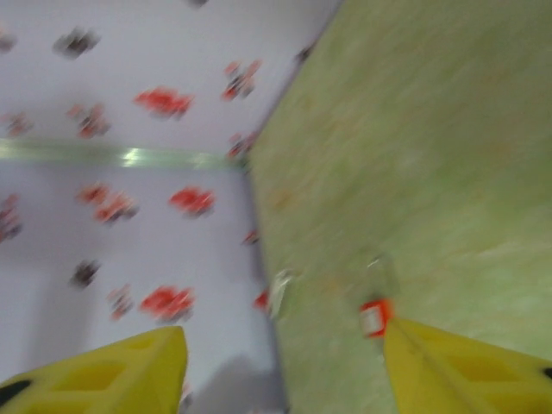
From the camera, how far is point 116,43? approximately 59.1 cm
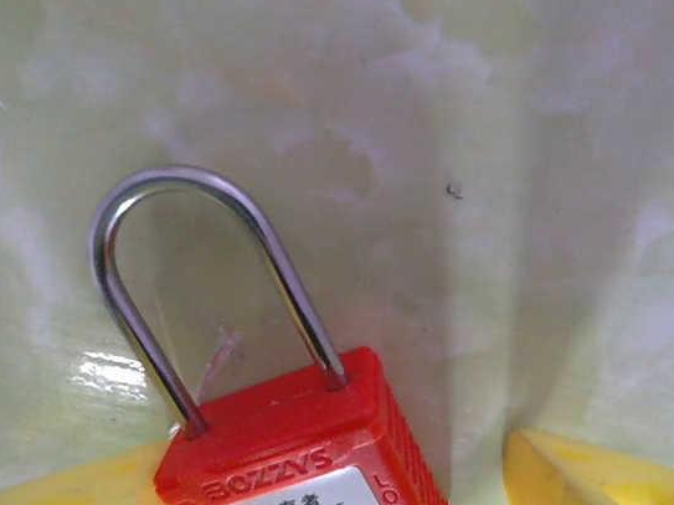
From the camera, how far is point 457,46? approximately 7.1 cm
